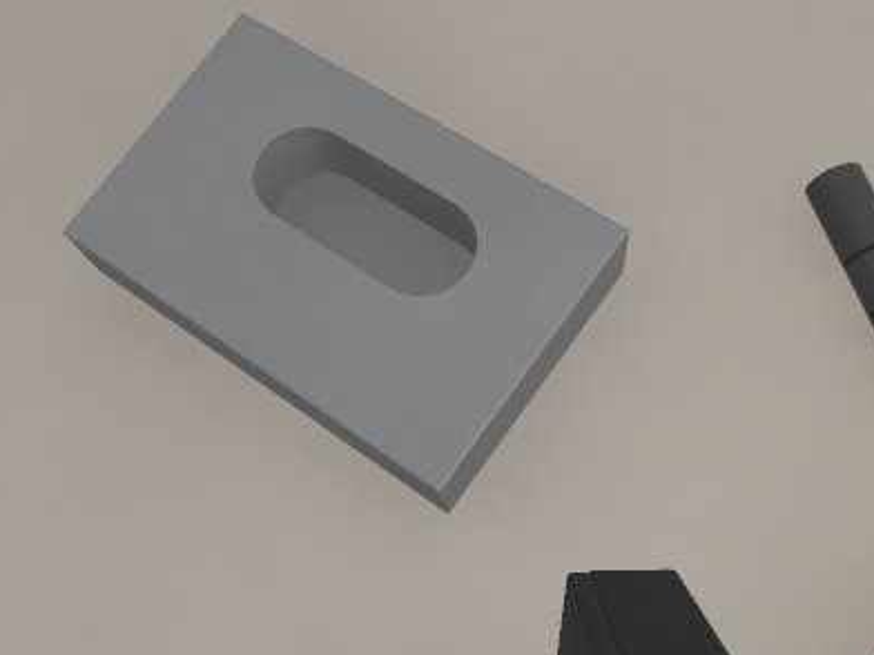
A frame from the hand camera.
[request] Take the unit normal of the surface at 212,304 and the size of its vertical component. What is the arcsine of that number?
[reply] 90 deg
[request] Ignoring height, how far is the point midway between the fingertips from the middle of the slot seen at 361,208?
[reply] 8.6 cm
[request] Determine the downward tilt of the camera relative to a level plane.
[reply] 68 deg
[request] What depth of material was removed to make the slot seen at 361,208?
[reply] 1.8 cm
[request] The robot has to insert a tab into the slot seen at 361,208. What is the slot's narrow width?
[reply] 2.0 cm
